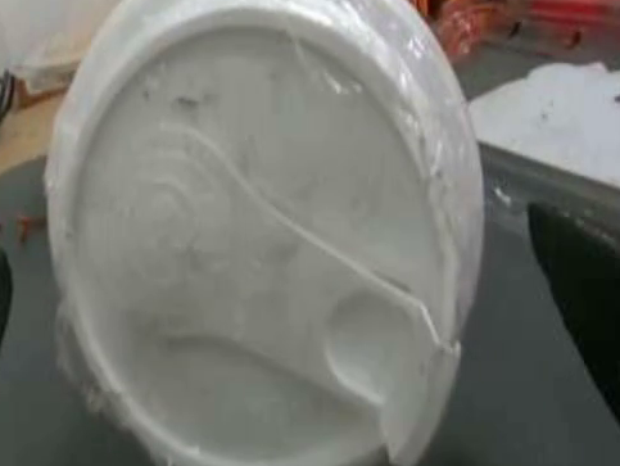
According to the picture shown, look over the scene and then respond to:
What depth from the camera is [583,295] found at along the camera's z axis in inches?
4.20

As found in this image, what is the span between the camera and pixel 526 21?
31.1cm

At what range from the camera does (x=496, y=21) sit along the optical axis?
0.322 metres

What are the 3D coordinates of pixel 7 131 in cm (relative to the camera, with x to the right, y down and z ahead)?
(-25.9, -6.5, 50.0)

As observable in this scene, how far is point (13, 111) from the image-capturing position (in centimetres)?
55.6

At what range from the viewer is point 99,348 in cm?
10.9

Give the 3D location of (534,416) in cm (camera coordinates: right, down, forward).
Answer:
(4.7, 3.0, 14.5)

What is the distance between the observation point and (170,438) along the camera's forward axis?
0.112 metres

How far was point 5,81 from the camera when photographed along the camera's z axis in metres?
0.540

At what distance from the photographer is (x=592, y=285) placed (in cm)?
10.4

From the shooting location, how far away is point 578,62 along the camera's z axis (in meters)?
0.270

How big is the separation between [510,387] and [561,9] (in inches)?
7.33

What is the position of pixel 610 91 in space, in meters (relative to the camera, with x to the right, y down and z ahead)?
(0.108, -0.039, 0.245)
